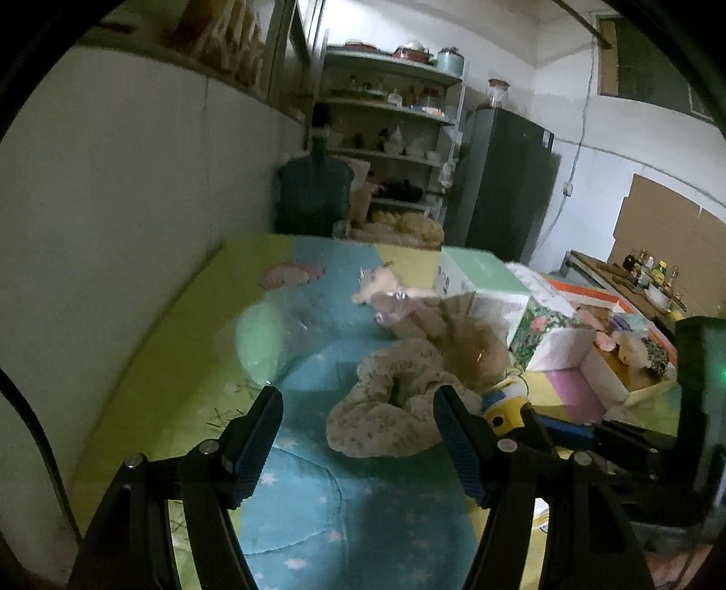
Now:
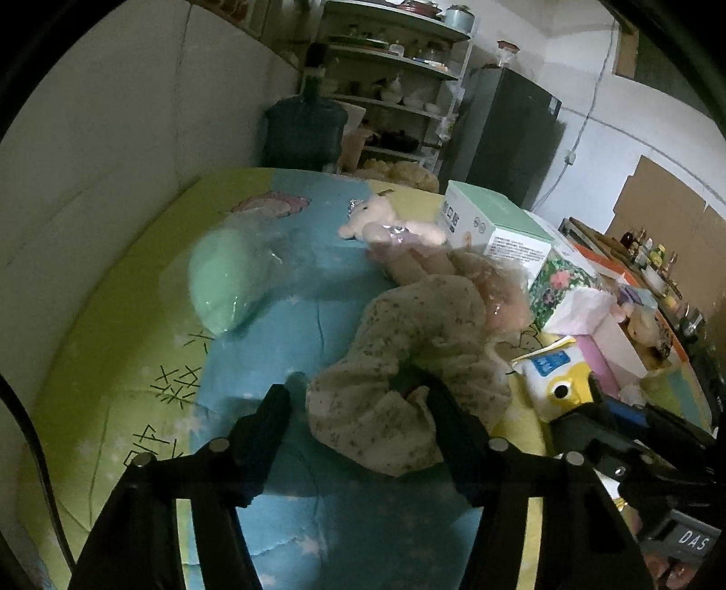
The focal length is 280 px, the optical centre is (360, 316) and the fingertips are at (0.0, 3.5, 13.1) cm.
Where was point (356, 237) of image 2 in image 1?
[367, 303]
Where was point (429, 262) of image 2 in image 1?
[426, 322]
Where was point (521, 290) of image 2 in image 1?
[500, 339]
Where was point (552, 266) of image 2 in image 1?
[532, 313]
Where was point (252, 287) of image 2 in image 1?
[287, 347]
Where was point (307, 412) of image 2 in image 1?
[326, 436]
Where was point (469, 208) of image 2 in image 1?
[457, 273]
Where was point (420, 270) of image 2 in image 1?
[418, 329]
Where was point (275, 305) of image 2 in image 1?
[305, 361]
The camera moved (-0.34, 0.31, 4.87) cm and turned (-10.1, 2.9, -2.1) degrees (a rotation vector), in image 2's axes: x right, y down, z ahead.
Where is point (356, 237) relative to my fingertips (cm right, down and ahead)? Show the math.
Same point in image 1: (367, 303)
Lens distortion: too large to triangulate
Depth ≈ 21.5 cm
Right of the camera ≈ -0.3 cm
Down from the camera ≈ -6.3 cm
Offset = (right, down, depth) - fingertips = (-0.3, -6.3, 21.5) - (0.0, 3.5, 13.1) = (-0.3, -9.8, 8.4) cm
Between the fingers? no
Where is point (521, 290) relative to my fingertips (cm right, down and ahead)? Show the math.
Same point in image 1: (500, 339)
Lens distortion: too large to triangulate
Depth ≈ 15.8 cm
Right of the camera ≈ 10.4 cm
Down from the camera ≈ -1.7 cm
Offset = (right, down, depth) - fingertips = (10.4, -1.7, 15.8) - (0.0, 3.5, 13.1) = (10.4, -5.2, 2.7) cm
Between the fingers? no
